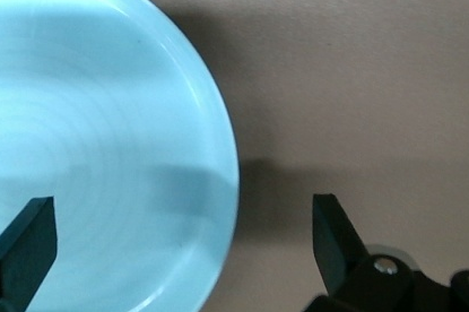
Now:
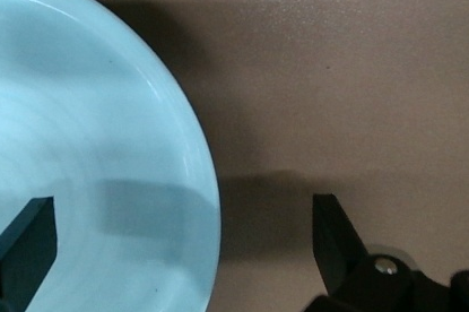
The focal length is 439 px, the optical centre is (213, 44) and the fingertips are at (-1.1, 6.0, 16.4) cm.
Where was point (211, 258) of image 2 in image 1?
[226, 235]
